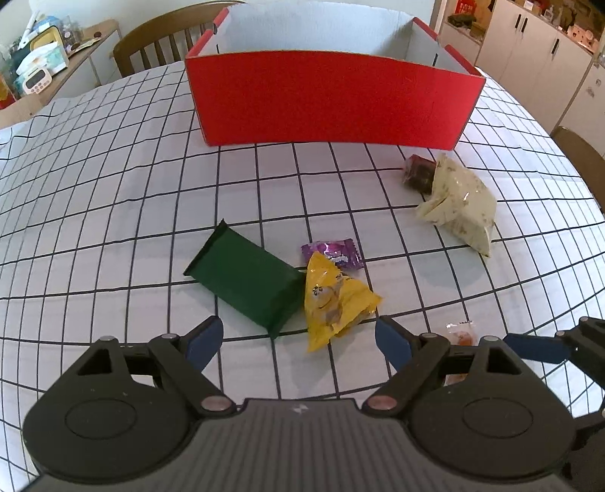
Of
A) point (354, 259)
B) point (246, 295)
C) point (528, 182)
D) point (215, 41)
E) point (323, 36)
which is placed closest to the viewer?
point (246, 295)

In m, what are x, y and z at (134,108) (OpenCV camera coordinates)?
(-0.243, -0.211, 0.325)

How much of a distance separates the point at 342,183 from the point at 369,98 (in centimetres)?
8.4

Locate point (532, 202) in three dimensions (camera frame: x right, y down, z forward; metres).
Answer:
(0.288, -0.061, 0.256)

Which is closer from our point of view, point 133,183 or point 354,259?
point 354,259

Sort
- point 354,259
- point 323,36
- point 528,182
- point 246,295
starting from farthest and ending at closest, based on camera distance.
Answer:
1. point 323,36
2. point 528,182
3. point 354,259
4. point 246,295

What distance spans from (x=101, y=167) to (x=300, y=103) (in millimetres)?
244

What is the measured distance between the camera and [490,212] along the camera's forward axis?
198mm

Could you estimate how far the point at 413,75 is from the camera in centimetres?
19.4

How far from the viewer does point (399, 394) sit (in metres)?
0.061

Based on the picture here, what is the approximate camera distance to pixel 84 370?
0.061 m

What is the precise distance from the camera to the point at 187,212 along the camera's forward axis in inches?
9.28

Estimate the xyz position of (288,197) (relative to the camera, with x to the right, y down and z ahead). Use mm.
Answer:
(-10, -48, 244)

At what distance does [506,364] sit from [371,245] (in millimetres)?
163

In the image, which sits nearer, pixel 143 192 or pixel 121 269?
pixel 121 269

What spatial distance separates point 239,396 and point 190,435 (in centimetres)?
13.7

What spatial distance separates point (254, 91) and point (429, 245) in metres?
0.201

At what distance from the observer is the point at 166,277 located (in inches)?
8.12

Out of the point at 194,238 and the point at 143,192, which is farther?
the point at 143,192

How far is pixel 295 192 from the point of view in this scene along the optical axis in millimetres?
247

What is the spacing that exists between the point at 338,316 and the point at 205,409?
0.116 meters

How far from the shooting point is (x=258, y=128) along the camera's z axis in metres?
0.259

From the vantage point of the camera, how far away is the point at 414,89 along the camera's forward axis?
208mm
